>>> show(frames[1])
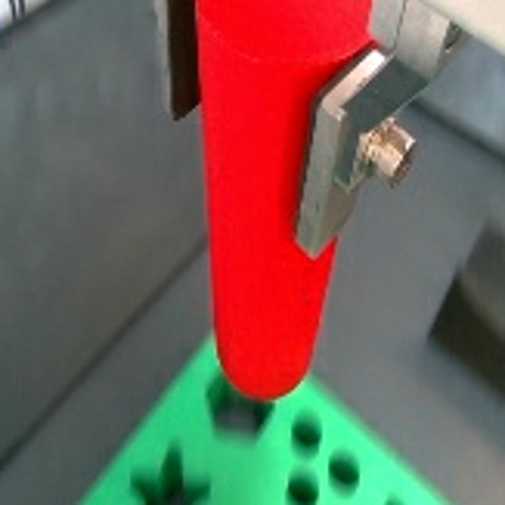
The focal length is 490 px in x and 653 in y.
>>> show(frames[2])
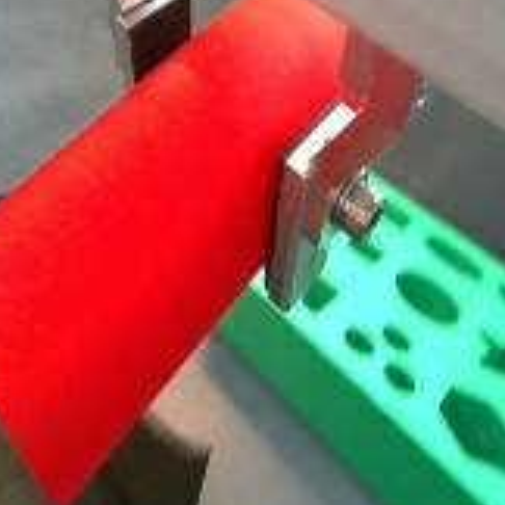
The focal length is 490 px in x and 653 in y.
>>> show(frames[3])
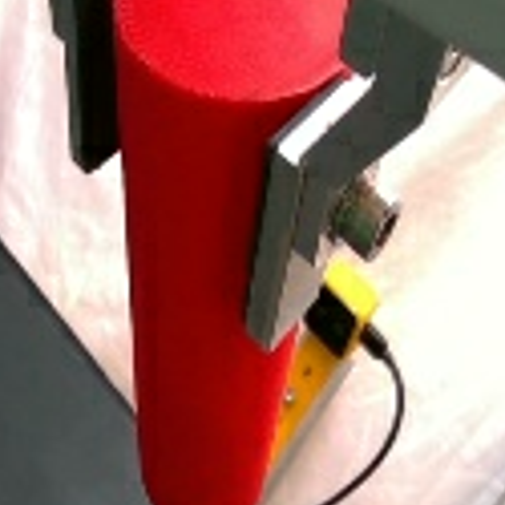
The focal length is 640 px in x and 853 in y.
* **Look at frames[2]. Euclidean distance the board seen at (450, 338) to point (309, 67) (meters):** 0.276
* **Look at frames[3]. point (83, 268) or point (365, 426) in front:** point (365, 426)
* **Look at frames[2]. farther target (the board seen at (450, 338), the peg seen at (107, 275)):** board
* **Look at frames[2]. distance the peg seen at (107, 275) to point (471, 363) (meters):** 0.318
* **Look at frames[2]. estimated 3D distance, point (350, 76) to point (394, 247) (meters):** 0.330
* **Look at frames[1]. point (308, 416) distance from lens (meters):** 0.362
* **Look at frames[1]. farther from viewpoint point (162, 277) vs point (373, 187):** point (373, 187)
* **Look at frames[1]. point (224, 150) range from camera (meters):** 0.147
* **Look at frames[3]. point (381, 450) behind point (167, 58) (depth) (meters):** 0.381
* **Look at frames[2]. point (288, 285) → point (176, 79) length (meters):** 0.053
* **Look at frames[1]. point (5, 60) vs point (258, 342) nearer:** point (258, 342)
